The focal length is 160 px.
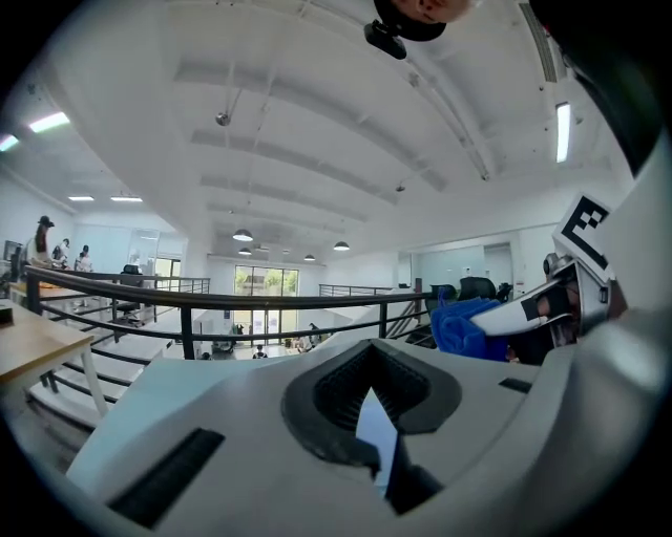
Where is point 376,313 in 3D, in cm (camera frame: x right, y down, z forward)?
(86.6, 103.8, 299.1)

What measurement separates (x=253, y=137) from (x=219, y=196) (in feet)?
8.263

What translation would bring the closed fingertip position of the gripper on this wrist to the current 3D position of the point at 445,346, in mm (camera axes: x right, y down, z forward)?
(114, 40, 27)

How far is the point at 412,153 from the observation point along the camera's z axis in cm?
266.3

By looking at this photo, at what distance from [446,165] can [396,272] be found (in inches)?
128.73

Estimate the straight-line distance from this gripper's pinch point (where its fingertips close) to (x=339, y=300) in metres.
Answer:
1.006

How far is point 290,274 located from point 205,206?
431.5 cm

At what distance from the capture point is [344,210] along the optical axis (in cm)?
536.3

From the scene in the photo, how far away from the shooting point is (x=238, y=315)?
20.915 ft

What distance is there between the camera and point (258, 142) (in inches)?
101.94

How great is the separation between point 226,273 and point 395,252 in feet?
21.533

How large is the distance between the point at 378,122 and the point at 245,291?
23.179 feet

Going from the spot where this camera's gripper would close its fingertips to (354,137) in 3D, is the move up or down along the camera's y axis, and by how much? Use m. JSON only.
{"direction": "up", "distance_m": 2.403}

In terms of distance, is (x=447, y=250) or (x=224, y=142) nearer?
(x=224, y=142)

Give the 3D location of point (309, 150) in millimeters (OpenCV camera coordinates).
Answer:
(-505, -2362, 2916)

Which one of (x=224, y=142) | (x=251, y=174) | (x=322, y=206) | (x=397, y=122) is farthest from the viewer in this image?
(x=322, y=206)

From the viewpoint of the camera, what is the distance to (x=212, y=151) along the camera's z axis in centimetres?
244.5

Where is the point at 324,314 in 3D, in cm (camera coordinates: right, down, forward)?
(-36.4, 238.6, 685.4)

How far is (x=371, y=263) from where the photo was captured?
567.3 centimetres

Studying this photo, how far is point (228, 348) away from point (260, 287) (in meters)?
3.018

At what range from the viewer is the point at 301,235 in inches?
269.75

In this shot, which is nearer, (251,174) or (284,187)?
(251,174)

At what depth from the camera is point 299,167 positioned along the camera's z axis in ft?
10.382

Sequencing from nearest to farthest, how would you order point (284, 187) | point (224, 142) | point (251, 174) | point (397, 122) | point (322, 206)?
point (397, 122), point (224, 142), point (251, 174), point (284, 187), point (322, 206)

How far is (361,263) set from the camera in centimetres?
603.5

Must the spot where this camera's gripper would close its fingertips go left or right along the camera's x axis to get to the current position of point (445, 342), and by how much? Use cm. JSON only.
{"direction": "right", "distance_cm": 11.4}

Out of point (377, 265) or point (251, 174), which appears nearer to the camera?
point (251, 174)
